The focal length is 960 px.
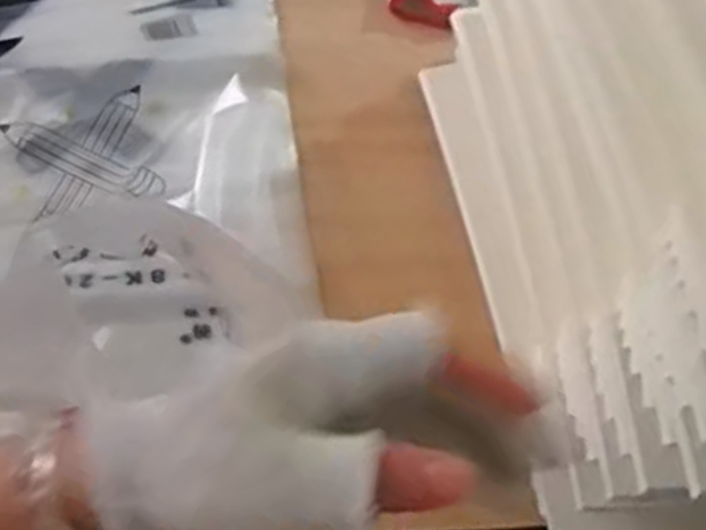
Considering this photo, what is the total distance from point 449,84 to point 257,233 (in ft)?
0.72

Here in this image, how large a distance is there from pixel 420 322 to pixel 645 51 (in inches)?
9.81

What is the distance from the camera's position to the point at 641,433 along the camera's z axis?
524 mm

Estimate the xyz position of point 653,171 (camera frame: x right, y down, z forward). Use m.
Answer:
(0.138, -0.047, 0.507)

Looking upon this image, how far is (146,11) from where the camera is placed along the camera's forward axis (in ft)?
2.54

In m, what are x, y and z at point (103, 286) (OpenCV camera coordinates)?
(-0.177, 0.016, 0.669)

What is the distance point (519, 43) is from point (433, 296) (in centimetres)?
18.8

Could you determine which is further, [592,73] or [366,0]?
[366,0]

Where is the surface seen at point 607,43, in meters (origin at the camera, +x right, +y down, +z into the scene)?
(0.126, -0.116, 0.533)

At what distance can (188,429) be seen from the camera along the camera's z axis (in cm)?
31.1

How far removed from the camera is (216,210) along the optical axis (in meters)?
0.69

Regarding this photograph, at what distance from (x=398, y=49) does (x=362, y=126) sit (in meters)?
0.08

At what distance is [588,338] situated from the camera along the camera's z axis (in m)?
0.58

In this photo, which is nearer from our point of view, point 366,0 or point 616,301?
point 616,301

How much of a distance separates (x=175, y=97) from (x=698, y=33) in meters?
0.39

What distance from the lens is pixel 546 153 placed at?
2.070 feet

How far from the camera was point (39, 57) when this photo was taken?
2.402 feet

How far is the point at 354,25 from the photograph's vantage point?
2.697 ft

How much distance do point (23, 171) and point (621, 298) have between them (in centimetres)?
41.4

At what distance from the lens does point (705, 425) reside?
47.0 centimetres
